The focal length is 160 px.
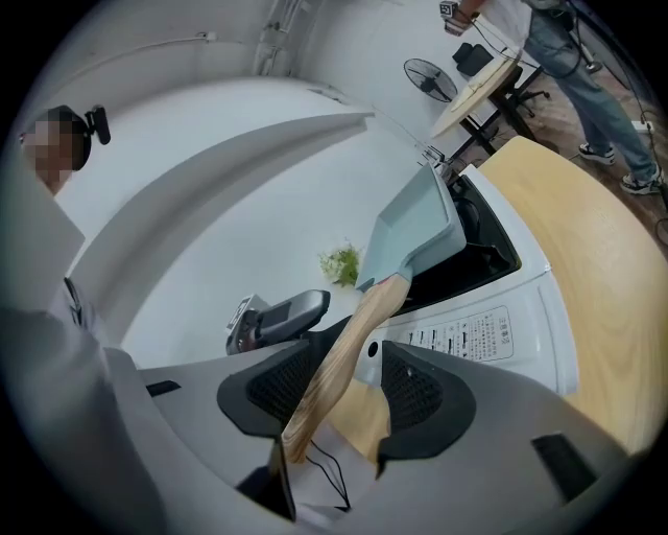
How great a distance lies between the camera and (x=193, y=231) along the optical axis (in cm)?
39.3

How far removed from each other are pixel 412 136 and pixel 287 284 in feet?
9.262

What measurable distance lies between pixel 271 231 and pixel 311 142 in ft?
2.593

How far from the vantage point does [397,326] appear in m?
0.184

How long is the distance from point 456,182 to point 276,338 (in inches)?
13.41

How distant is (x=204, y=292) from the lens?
0.350 metres

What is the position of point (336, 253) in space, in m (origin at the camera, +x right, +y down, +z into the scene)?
(-0.007, -0.039, 0.497)

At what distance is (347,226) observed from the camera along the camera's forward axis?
0.664 metres

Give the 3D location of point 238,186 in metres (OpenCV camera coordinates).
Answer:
(-0.398, -0.315, 0.527)

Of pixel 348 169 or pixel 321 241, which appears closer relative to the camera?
pixel 321 241

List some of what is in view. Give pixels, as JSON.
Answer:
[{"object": "handle", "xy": [334, 367]}]

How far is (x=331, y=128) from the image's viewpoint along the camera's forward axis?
1069 millimetres

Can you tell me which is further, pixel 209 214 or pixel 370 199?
pixel 370 199

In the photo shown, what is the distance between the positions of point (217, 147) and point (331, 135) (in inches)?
38.95

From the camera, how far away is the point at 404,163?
1.403 m

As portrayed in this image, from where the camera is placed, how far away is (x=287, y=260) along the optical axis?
1.611 feet

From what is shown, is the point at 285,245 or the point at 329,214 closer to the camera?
the point at 285,245

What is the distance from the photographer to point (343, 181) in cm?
81.2
